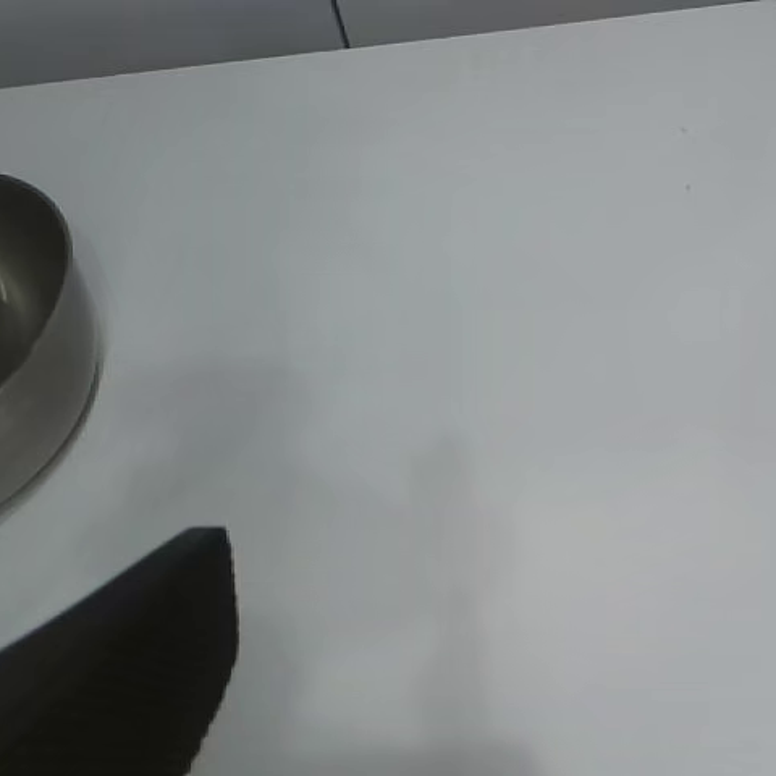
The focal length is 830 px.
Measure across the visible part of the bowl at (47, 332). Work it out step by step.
Actual size ≈ 13.9 cm
Edge pixels: (42, 194), (42, 471)
Size in the image = 471 - 194 = 277 px
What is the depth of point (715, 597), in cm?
34.8
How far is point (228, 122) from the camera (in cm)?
57.1
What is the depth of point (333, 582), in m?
0.359
